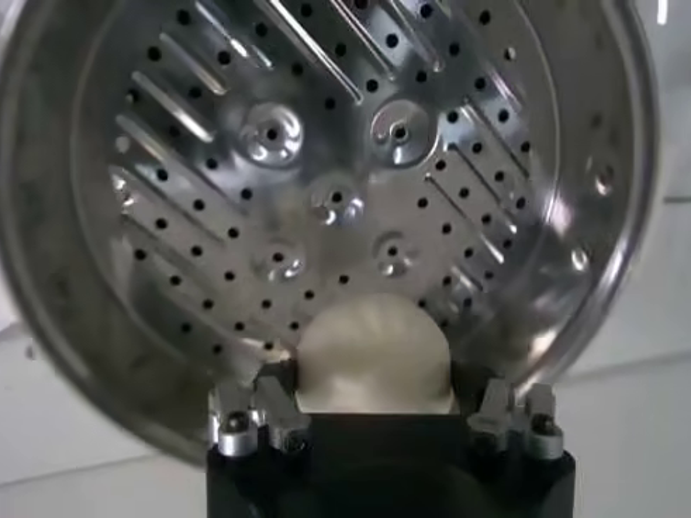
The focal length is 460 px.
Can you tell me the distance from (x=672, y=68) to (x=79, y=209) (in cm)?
50.1

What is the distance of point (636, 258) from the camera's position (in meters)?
0.235

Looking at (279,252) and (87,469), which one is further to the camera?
(87,469)

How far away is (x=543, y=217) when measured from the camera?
29.8 centimetres

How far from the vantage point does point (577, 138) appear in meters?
0.264

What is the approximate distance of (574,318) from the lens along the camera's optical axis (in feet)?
0.829

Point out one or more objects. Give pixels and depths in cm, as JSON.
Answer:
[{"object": "steamer floor", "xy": [321, 183], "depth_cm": 26.9}, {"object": "baozi", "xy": [372, 355], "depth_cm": 22.5}]

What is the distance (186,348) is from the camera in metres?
0.297

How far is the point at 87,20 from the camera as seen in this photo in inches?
7.86

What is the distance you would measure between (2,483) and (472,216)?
0.565 metres

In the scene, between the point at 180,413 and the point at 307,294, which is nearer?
the point at 180,413

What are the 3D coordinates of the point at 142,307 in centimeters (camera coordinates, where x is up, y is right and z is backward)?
(-3.0, -12.4, -28.2)

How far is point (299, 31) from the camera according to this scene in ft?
0.768

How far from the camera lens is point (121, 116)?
0.237 meters

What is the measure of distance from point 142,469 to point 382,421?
18.41 inches

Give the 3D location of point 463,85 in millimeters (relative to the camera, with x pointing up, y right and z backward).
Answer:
(98, 67, -259)

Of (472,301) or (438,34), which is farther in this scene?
(472,301)

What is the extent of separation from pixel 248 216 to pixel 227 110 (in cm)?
6.0
